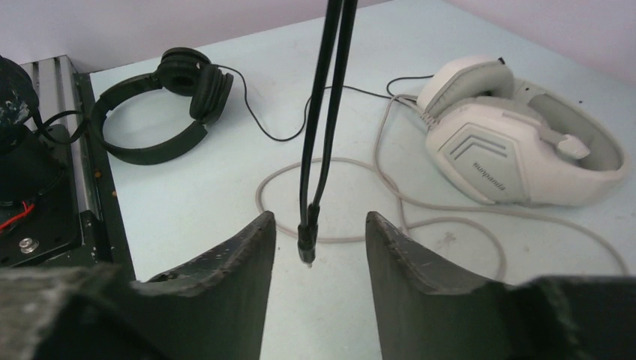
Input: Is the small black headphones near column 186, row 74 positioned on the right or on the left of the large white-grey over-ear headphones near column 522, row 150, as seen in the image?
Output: left
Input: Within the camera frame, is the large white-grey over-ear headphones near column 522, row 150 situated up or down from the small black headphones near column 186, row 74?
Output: down
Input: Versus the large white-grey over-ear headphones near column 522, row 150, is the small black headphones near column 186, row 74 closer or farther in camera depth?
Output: farther
